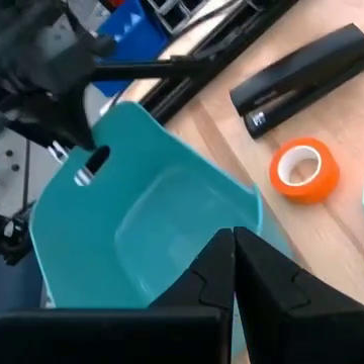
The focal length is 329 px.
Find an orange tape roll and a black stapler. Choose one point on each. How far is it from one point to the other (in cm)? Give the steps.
Orange tape roll: at (305, 169), depth ~ 33.4 cm
Black stapler: at (305, 66), depth ~ 32.7 cm
Offset in the image plane ~ 10.3 cm
Depth offset = 33.4 - 32.7 = 0.7 cm
Total distance = sqrt(offset in the image plane**2 + depth offset**2) = sqrt(10.3**2 + 0.7**2) = 10.3 cm
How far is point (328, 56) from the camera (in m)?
0.324
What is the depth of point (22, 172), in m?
2.821
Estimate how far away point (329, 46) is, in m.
0.326
